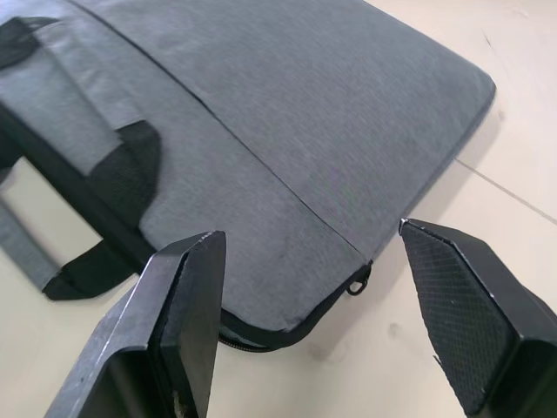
Question: By what amount is the surface at 407,77 deeper than the surface at 474,340? No need to be exact. Tell me briefly.
Answer: Estimated 21 cm.

Question: By what amount is the surface at 105,44 deeper than the surface at 166,160? No need to be exact. Tell me briefly.
Answer: Estimated 4 cm.

Question: By what amount is the surface at 402,207 deeper than the surface at 450,374? No need to be exact. Tell me briefly.
Answer: Estimated 15 cm.

Question: Let me know the depth of the surface at 221,15. No need to be exact. Tell me briefly.
Answer: Maybe 28 cm.

Question: How much is the distance from the surface at 407,77 to the surface at 166,160? No need to be exact. Tell me briefly.
Answer: roughly 20 cm

